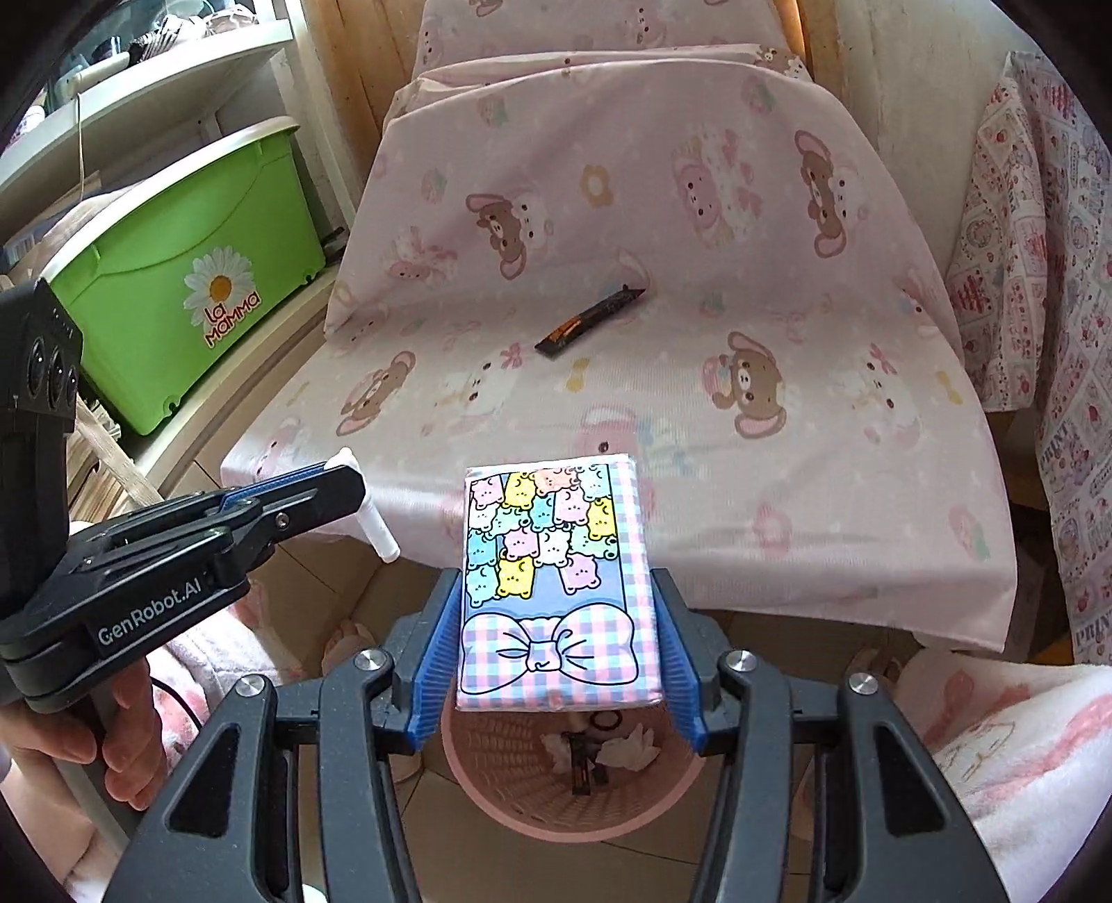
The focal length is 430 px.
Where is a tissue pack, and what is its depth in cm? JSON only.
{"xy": [553, 584], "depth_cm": 10.6}
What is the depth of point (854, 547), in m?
0.153
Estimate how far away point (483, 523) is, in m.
0.119
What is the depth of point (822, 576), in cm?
15.4
